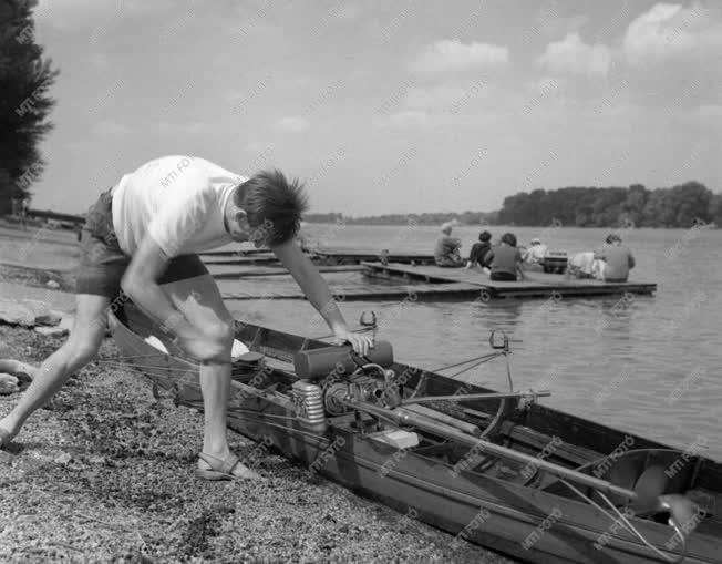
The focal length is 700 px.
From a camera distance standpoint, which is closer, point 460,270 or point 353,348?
point 353,348

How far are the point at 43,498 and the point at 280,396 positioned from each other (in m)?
2.47

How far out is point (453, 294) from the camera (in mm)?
18438

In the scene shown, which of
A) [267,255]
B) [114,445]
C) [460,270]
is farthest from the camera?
[267,255]

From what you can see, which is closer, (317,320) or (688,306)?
(317,320)

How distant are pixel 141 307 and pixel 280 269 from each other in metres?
22.3

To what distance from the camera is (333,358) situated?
5.00m

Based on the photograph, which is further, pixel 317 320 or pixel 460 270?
pixel 460 270

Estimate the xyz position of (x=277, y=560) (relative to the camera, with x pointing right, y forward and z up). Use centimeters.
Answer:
(-47, 396, -157)

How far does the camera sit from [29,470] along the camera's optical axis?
173 inches

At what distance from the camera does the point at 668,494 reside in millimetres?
4305

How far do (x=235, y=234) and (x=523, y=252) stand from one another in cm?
2227

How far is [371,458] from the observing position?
485 centimetres

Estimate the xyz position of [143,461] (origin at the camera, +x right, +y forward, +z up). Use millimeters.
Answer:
(-1578, 5086, -1301)

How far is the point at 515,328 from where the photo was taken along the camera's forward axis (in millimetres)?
14594

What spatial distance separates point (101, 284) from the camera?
4.34m

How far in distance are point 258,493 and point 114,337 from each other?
4769 mm

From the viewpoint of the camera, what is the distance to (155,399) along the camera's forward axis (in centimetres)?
719

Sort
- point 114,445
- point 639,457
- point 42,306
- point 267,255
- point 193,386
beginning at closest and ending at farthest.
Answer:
point 639,457 → point 114,445 → point 193,386 → point 42,306 → point 267,255

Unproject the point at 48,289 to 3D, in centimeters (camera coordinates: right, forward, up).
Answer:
(-656, 1470, -16)

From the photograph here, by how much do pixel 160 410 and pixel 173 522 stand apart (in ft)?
8.89

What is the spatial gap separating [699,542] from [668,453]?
79 centimetres

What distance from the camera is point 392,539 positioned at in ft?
14.8
